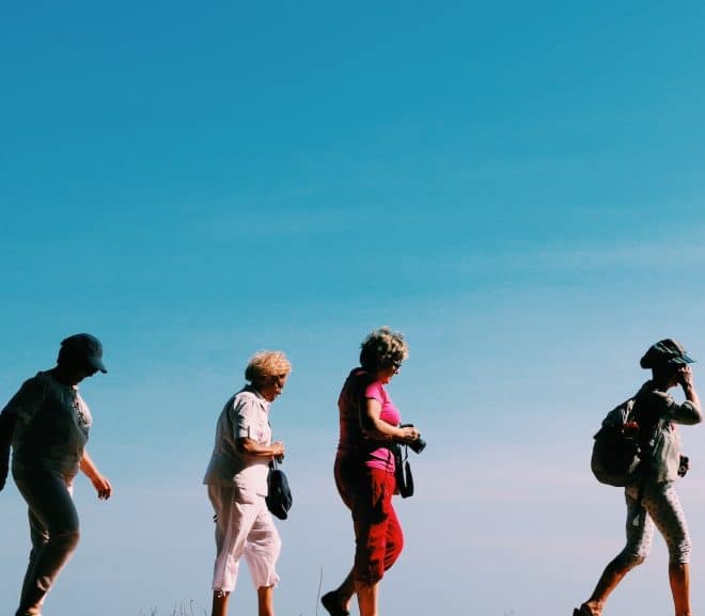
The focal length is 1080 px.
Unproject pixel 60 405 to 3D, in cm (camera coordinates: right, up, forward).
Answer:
(-228, -76, 842)

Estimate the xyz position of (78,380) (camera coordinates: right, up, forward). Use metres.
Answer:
(-2.19, -0.58, 8.64)

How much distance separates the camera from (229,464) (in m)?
8.87

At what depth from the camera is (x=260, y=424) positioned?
8953 millimetres

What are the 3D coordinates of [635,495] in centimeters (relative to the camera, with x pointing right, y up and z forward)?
(249, -166, 952)

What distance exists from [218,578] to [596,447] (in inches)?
136

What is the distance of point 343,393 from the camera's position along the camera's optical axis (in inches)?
355

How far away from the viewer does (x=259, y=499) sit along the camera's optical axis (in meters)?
8.98

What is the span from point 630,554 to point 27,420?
5.18 m

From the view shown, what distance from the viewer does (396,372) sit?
8.96m

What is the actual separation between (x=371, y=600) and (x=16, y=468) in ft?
9.75

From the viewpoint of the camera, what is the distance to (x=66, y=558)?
8234 mm

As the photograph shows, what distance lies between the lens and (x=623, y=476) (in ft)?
31.0

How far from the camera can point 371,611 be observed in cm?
867

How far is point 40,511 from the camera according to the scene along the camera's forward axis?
821 centimetres

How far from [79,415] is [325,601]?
2614 millimetres

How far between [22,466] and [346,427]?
2.57m

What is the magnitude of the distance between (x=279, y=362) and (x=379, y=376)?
34.5 inches
